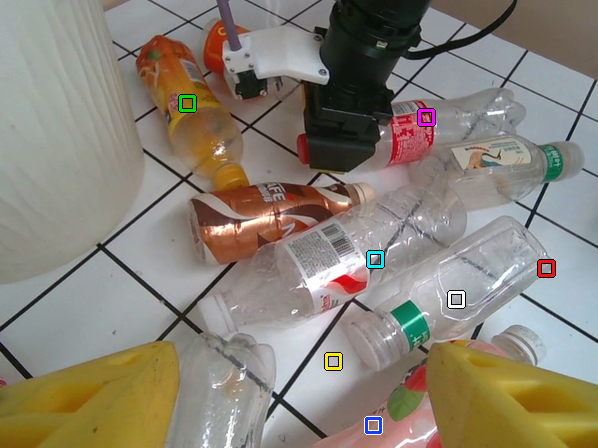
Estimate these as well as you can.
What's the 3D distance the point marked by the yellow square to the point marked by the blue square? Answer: About 7.3 cm apart.
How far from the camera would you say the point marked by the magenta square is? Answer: The depth is 35.6 cm.
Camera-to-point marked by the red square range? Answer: Estimated at 28.3 cm.
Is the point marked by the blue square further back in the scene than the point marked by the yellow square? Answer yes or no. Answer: No.
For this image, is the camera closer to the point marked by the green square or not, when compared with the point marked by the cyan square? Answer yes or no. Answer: No.
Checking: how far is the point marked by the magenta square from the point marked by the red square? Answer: My estimate is 17.0 cm.
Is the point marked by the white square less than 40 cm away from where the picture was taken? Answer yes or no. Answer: Yes.
